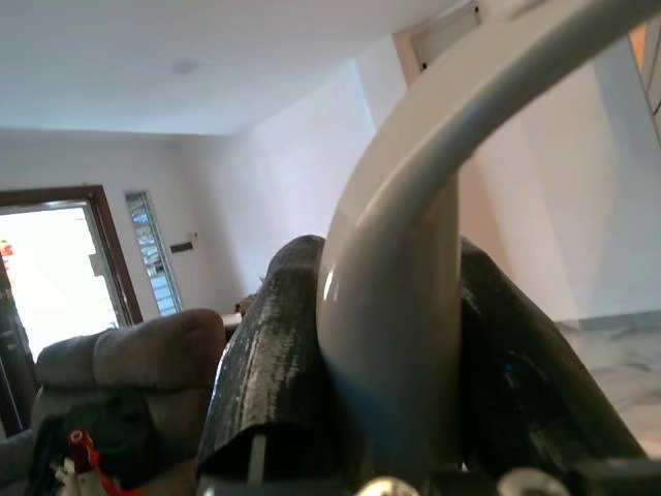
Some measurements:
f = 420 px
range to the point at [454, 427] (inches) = 2.5
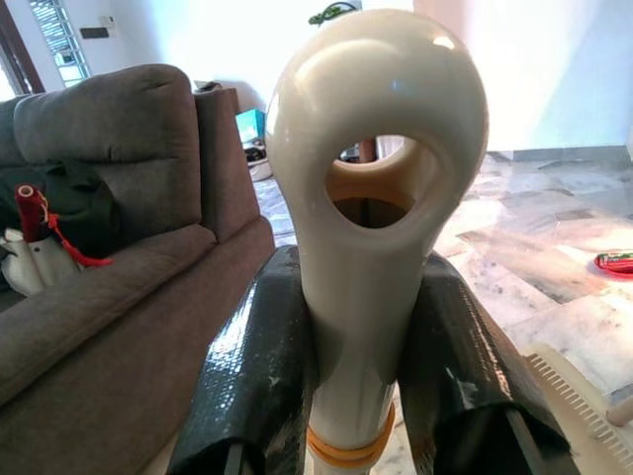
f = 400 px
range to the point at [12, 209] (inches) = 35.1
